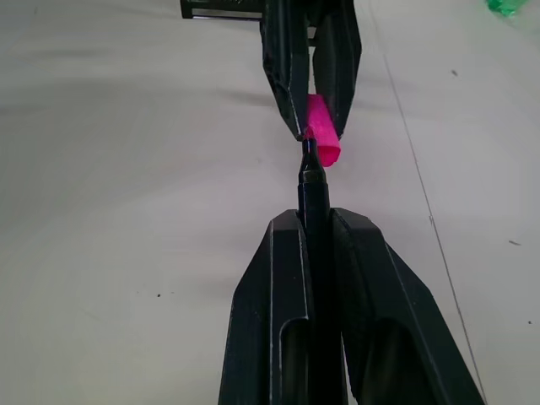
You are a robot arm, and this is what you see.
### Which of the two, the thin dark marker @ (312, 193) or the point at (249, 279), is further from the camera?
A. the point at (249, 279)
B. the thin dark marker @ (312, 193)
B. the thin dark marker @ (312, 193)

